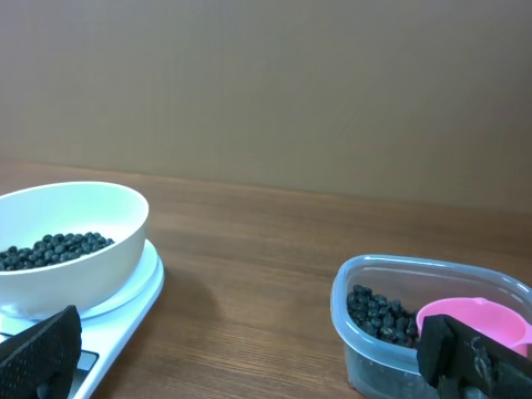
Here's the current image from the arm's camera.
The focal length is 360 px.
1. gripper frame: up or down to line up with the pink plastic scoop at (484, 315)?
It's down in the gripper's frame.
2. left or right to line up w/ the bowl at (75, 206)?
The answer is left.
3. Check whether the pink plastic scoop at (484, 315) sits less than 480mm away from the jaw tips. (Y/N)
Y.
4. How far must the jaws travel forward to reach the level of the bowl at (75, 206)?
28.2cm forward.
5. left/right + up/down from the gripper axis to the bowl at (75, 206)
It's 20.0cm left and 10.1cm down.
